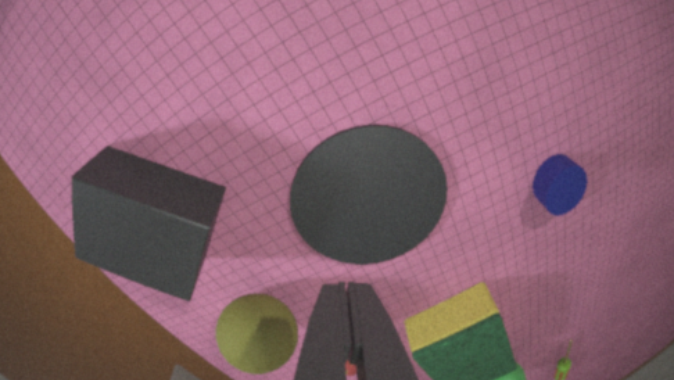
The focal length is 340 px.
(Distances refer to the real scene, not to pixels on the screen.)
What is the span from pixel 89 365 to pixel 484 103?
8.392ft

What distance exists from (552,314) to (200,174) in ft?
1.121

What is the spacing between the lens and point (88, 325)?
136.0 centimetres

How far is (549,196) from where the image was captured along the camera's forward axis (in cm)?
18.2

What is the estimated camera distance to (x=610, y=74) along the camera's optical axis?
161 millimetres

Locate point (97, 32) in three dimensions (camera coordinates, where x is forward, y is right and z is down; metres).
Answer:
(0.130, -0.121, -0.085)

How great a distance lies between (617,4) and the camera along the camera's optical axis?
137mm

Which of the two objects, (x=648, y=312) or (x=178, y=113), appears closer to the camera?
(x=178, y=113)

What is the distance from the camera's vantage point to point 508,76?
16.2 cm

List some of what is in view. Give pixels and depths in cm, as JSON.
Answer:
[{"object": "box", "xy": [143, 221], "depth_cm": 14.3}, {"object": "ball", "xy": [257, 333], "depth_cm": 18.3}, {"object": "sponge", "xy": [461, 341], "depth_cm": 21.5}, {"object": "screwdriver", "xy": [563, 366], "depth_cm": 32.3}, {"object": "cap", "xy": [559, 185], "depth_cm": 17.8}, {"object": "coaster", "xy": [368, 194], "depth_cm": 18.7}]

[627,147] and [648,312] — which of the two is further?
[648,312]

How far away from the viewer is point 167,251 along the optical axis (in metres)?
0.153

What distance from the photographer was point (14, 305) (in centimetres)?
129.3

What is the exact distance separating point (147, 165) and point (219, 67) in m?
0.068

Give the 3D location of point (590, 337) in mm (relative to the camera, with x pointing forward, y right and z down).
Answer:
(324, 339, 184)

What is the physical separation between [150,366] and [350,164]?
80.67 inches

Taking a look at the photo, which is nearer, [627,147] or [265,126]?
[265,126]

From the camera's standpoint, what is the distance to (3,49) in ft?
0.390
